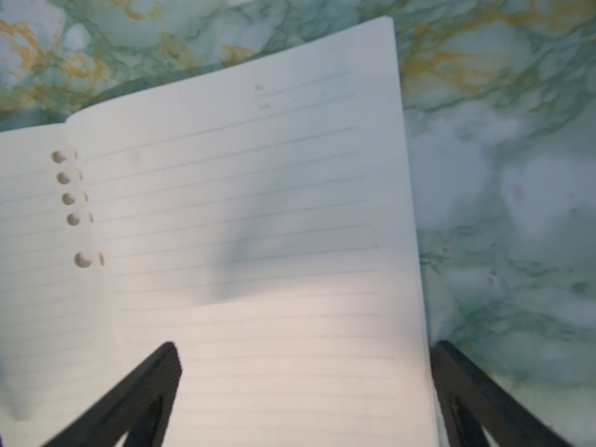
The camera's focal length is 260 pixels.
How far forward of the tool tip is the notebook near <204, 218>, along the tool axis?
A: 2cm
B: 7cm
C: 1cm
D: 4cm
D
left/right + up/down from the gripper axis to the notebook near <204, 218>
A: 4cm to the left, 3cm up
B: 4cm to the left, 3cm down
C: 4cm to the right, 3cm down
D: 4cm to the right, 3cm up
A
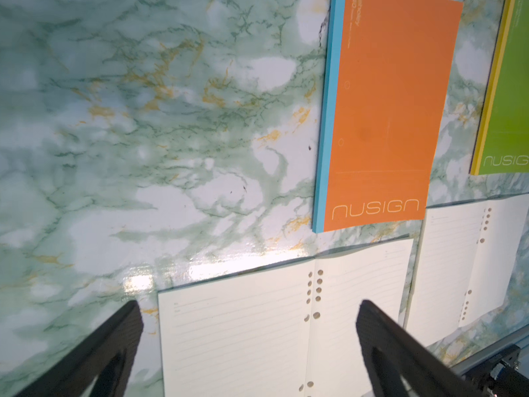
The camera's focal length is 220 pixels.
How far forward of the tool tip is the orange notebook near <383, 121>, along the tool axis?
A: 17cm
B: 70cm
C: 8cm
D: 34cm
A
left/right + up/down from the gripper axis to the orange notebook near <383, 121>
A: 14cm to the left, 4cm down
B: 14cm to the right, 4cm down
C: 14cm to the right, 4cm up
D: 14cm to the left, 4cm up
C
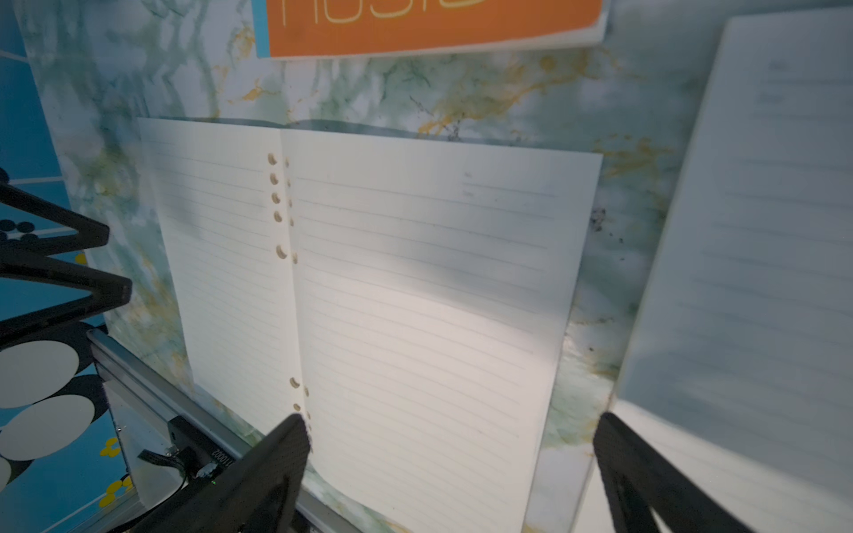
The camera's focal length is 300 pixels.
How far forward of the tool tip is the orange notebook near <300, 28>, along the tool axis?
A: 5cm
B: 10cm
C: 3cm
B
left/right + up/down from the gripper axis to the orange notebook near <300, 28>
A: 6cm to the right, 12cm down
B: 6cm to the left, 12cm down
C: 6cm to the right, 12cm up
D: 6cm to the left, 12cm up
D
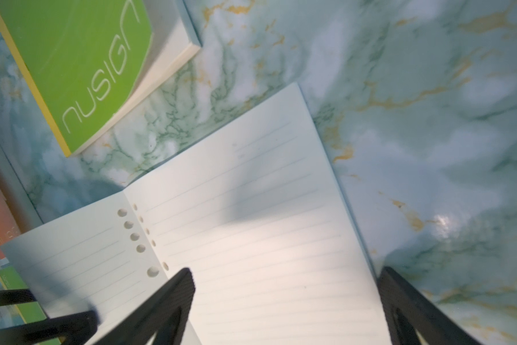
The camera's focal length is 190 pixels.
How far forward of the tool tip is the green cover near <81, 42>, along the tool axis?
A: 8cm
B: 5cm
A
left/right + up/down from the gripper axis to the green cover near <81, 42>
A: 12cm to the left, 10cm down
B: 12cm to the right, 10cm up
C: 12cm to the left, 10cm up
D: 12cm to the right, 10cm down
C
